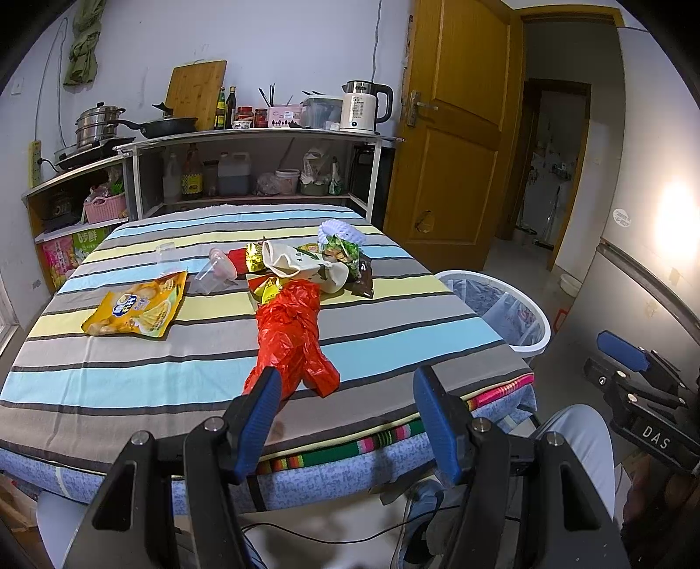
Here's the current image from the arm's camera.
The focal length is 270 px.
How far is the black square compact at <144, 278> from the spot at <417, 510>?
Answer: can't see any black square compact
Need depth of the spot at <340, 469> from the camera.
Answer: roughly 0.140 m
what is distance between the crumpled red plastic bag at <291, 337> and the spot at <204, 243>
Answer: roughly 0.319 m
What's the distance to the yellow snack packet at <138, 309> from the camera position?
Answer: roughly 0.224 m
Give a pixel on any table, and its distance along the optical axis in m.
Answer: <131, 381>, 0.162 m
